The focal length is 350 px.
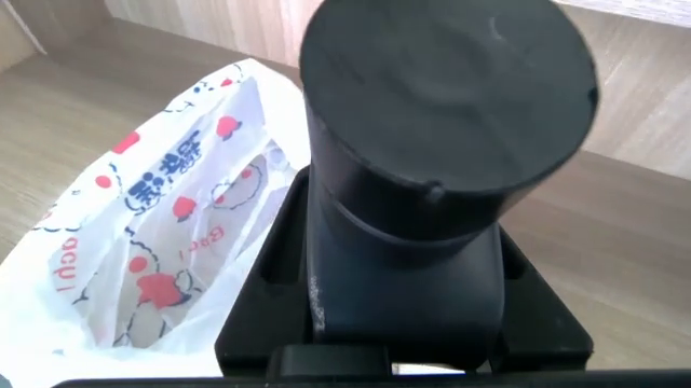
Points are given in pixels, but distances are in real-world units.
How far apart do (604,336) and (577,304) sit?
35 millimetres

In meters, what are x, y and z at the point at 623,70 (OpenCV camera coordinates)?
(0.316, -0.139, 0.398)

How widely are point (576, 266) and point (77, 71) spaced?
30.42 inches

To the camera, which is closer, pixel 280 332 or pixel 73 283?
pixel 280 332

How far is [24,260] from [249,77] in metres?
0.258

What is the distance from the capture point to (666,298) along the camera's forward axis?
36.9cm

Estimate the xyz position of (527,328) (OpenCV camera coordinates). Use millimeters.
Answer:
(39, 29, 75)

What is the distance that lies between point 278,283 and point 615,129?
52.7cm

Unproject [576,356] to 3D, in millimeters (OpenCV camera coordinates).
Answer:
(46, 33, 70)

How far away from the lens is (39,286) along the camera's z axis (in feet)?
0.841

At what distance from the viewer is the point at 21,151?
0.469 metres

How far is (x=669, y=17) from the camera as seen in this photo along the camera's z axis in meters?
0.225

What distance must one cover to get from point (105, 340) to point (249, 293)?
33.3cm

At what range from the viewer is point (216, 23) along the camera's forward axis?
0.583 metres

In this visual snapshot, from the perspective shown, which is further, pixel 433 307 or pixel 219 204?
pixel 219 204

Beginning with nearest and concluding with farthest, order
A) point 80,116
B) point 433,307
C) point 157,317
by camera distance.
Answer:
point 433,307 < point 157,317 < point 80,116

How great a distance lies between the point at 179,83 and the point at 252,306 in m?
0.578

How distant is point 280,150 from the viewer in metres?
0.456

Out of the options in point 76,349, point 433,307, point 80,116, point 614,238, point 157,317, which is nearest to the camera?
point 433,307

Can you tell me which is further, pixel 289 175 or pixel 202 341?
pixel 289 175

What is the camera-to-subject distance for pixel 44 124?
0.500 m

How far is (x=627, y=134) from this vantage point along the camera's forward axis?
44.8 centimetres

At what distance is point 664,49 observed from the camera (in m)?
0.368
